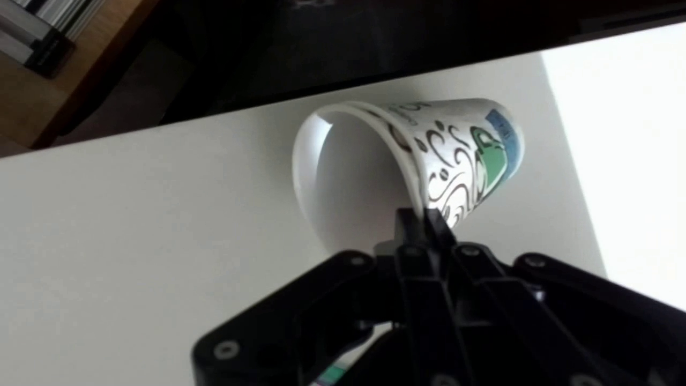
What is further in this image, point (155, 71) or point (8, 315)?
point (155, 71)

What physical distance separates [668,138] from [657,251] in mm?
99

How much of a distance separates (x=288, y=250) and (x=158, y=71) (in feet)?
3.160

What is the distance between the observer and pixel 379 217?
23.1 cm

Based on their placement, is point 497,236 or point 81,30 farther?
point 81,30

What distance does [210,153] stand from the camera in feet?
0.811

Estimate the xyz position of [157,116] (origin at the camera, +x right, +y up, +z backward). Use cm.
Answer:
(-49.4, 20.6, -103.2)

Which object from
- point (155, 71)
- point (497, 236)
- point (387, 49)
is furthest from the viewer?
point (387, 49)

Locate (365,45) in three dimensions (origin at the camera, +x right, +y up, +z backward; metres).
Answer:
(0.059, 0.450, -1.184)

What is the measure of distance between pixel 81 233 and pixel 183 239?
56 mm

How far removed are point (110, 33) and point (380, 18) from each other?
38.35 inches

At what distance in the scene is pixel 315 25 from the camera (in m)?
1.147

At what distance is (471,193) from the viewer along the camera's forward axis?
0.197 m

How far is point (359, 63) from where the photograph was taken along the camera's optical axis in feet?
3.872

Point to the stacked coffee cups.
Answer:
[461,156]

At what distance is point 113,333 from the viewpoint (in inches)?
9.27

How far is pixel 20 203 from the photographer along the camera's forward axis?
223 millimetres

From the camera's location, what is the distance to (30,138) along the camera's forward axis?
351 mm
